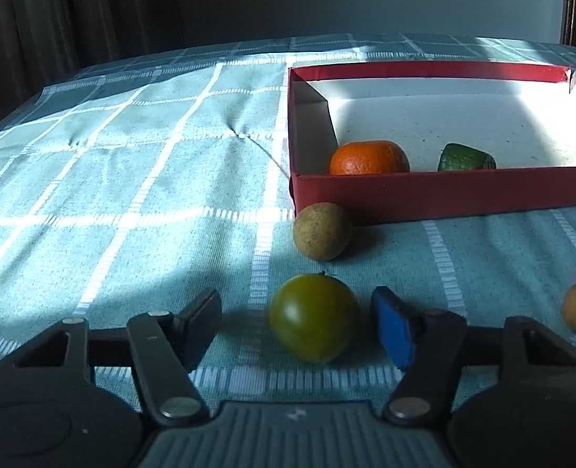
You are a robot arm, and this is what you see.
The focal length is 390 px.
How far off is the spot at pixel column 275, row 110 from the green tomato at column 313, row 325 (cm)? ~24.6 centimeters
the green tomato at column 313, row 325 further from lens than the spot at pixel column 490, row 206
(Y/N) N
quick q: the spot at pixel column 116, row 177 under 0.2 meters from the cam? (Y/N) N
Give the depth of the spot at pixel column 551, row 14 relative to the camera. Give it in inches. ~32.0 inches
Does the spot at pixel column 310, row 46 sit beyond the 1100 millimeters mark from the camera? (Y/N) N
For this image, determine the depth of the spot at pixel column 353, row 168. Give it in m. ~0.198 meters
